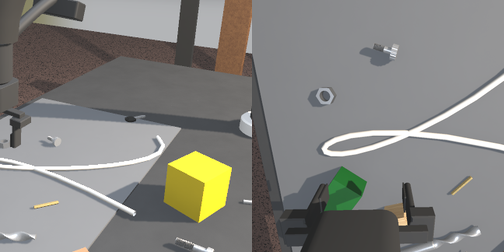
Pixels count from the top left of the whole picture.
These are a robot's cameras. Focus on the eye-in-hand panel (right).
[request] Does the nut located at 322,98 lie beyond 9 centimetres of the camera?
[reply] Yes.
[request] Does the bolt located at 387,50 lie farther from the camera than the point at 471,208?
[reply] No.
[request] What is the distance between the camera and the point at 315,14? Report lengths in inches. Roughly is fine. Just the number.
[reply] 7
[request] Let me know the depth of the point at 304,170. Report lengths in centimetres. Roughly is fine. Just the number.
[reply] 24
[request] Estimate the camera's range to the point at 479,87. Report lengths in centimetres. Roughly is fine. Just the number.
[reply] 19
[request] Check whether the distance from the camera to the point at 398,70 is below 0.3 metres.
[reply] Yes.
